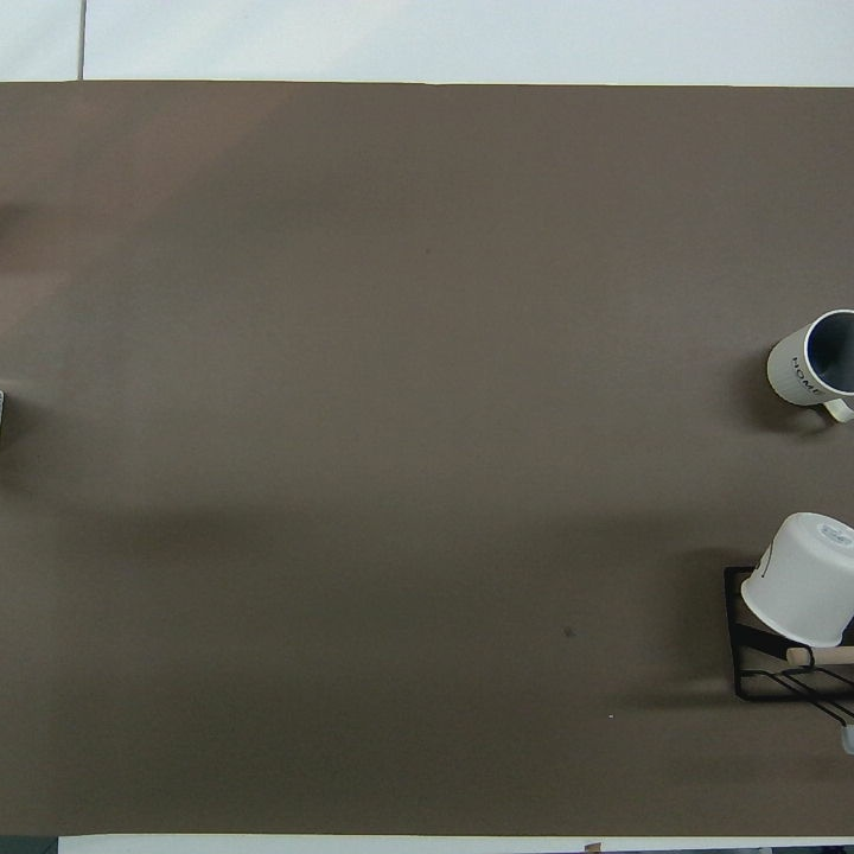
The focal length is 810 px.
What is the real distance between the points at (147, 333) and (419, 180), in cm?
33.7
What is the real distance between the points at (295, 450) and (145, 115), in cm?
40.6
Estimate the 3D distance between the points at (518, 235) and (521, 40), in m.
0.228
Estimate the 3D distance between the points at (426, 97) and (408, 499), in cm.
44.1
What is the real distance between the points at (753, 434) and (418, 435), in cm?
35.3
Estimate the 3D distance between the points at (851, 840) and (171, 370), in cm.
84.3
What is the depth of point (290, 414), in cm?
85.9
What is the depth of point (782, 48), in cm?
90.6
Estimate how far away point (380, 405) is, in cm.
86.0
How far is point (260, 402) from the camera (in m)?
0.859
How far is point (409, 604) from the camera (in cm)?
83.9
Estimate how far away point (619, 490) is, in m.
0.848
